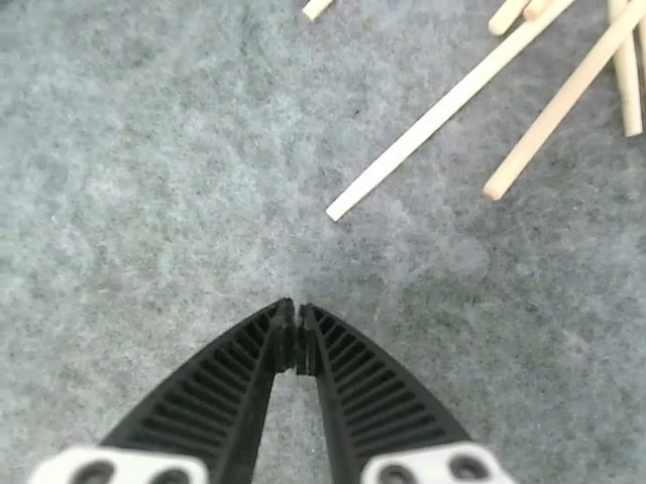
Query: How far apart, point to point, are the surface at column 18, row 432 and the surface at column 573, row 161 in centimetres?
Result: 18.3 cm.
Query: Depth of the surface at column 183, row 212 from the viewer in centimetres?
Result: 13.8 cm.
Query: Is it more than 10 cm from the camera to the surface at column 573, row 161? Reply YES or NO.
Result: YES.
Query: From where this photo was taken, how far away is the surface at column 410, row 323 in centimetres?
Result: 13.4 cm.
